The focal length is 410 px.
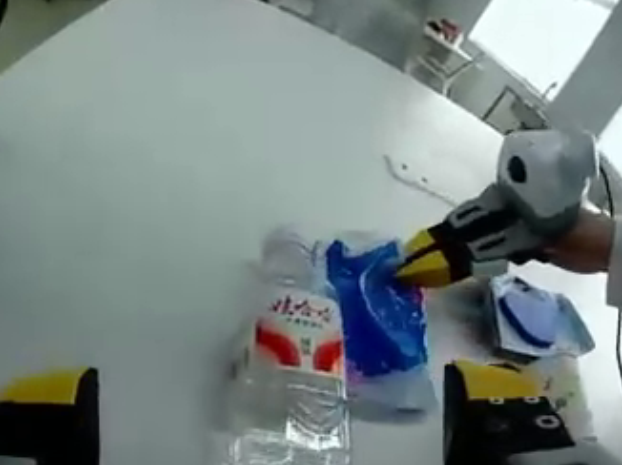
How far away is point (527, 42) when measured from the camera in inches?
128.08

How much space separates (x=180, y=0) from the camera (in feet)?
1.985

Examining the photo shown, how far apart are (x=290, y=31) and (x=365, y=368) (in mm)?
727

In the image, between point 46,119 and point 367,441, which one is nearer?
point 367,441

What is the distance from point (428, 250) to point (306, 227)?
105mm

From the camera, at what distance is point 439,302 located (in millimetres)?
366

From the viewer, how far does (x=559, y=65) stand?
2871mm

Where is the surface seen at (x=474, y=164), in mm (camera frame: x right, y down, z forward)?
(322, -126, 739)

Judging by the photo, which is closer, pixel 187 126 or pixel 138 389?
pixel 138 389

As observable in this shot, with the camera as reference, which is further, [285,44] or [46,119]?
[285,44]

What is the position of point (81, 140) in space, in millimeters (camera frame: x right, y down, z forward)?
(-179, -70, 272)

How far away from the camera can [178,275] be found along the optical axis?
0.797 ft

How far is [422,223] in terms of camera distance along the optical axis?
455mm

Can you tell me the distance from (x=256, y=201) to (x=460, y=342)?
22.3 centimetres

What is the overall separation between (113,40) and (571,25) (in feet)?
12.803

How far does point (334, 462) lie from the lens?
0.545 feet

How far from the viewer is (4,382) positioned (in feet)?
0.464
